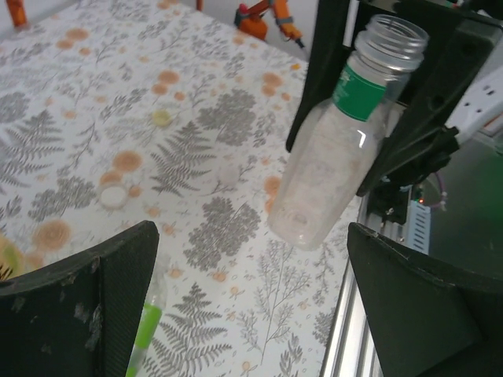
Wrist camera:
Operator: How much jaw opening does the green label located at x=357, y=96 require?
Robot: 2.9cm
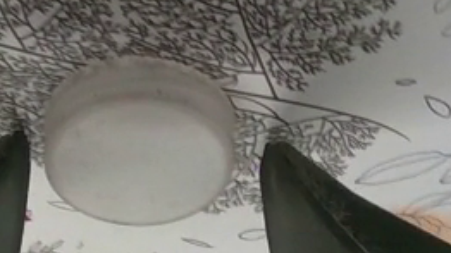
Operator: How much jaw opening does the white cap located at x=138, y=128 require?
Robot: 3.8cm
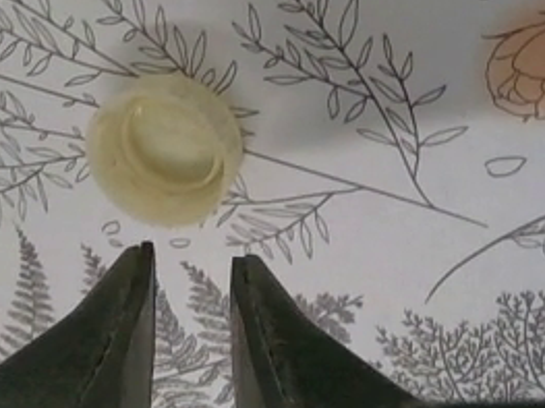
Operator: How much jaw opening does the pale round bottle cap require?
Robot: 3.1cm
